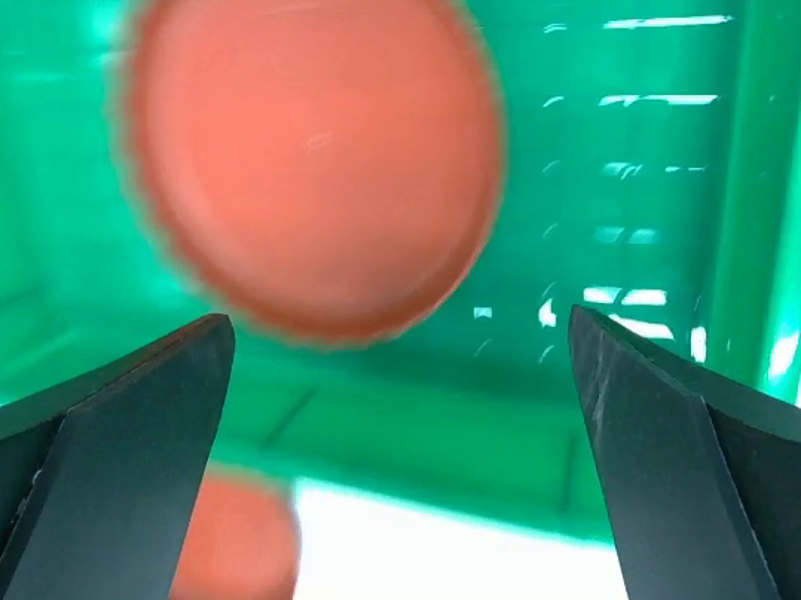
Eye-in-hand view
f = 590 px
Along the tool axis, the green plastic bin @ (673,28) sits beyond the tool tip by 11 cm.
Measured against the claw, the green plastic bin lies right.
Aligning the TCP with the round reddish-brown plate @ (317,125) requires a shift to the left.
